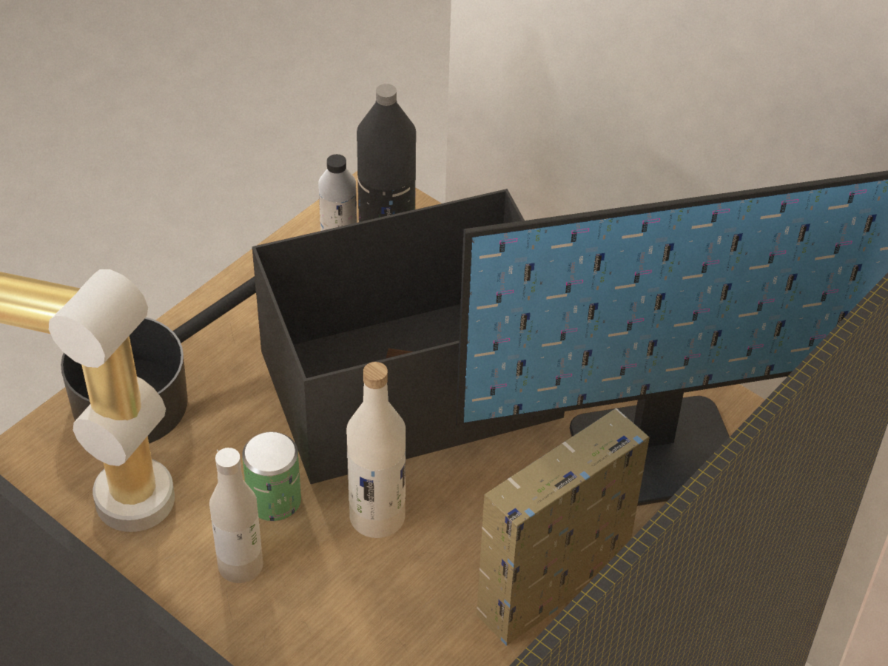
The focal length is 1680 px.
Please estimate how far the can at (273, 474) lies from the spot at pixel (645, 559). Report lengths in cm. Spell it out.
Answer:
sixty-five centimetres
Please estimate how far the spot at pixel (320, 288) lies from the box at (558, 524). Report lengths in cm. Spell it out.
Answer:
fifty-nine centimetres
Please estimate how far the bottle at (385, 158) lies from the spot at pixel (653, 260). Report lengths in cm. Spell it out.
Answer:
fifty-five centimetres
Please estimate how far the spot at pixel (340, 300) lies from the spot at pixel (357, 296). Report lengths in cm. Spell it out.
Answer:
three centimetres
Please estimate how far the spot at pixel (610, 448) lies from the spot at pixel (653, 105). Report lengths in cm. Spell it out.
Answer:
seventy-three centimetres
